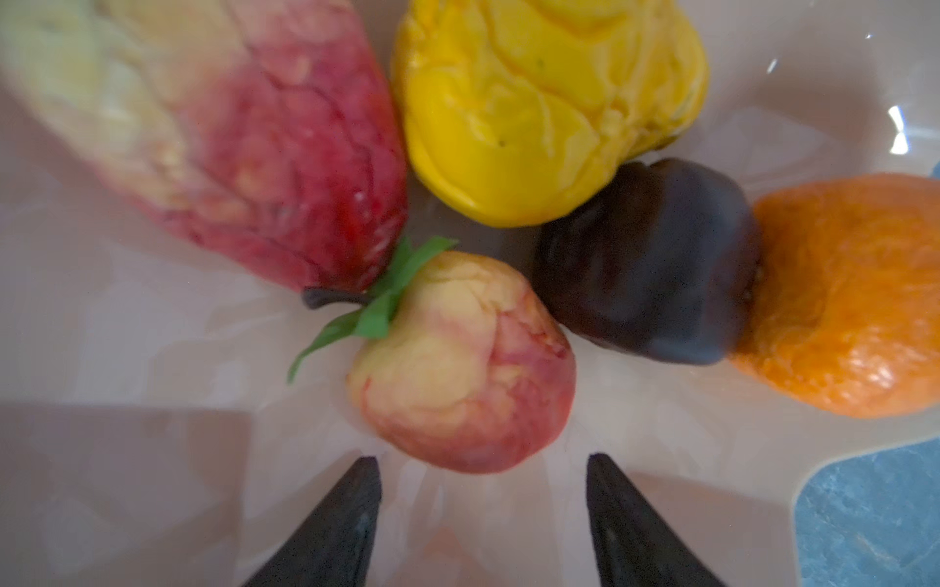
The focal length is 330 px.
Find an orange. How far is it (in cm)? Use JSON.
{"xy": [840, 341], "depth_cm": 8.9}
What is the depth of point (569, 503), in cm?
15.3
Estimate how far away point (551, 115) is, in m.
0.067
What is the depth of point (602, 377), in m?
0.147
